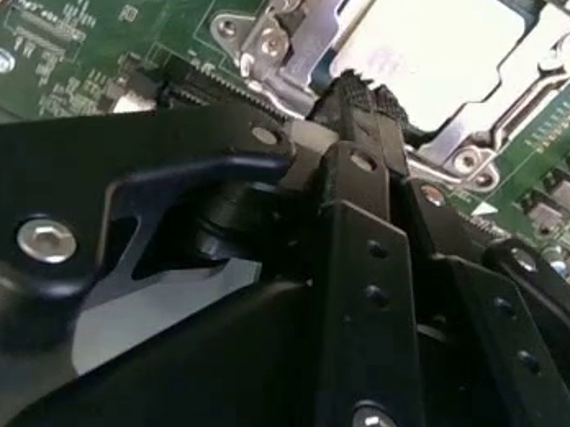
Determine whether the point at (x=436, y=346) or the point at (x=66, y=256) is closer to the camera. Reply in plain English.
Answer:
Weighing the point at (x=436, y=346) against the point at (x=66, y=256) for camera distance, the nearer is the point at (x=66, y=256).
How far away from the viewer does the point at (x=392, y=354) sit? Give it in inches. Reply in plain English.
Answer:
The distance from the camera to the point at (x=392, y=354) comes out to 2.9 inches.
camera to the point at (x=295, y=51) distance pls
Give it in inches. Reply in plain English.
Answer:
By my estimate, the point at (x=295, y=51) is 6.9 inches from the camera.
Which lies at the greater depth: the point at (x=74, y=120) or the point at (x=22, y=98)? Reply in plain English.
Answer:
Given the point at (x=74, y=120) and the point at (x=22, y=98), the farther one from the lens is the point at (x=22, y=98).
